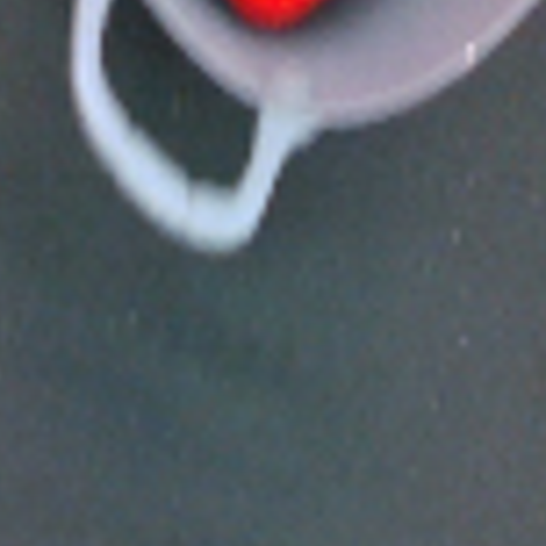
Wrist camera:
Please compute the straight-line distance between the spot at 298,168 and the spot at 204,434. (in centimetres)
Close to 6 cm.
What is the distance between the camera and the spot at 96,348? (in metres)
0.23 m from the camera.
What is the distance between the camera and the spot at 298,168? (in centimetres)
That's 22 cm.
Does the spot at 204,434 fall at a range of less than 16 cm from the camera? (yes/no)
no
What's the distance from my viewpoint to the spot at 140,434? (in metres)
It's 0.24 m away.
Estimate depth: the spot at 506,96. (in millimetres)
Estimated at 218 mm.
